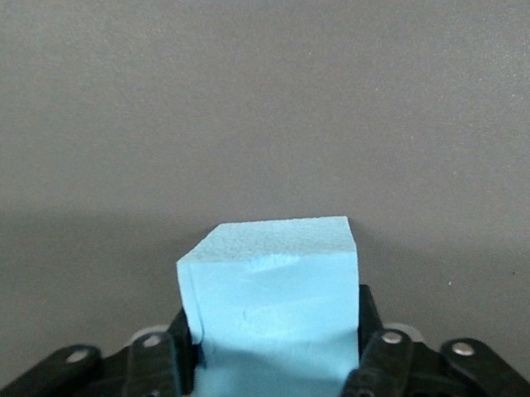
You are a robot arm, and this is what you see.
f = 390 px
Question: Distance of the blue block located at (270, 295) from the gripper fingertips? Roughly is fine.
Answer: 5 cm

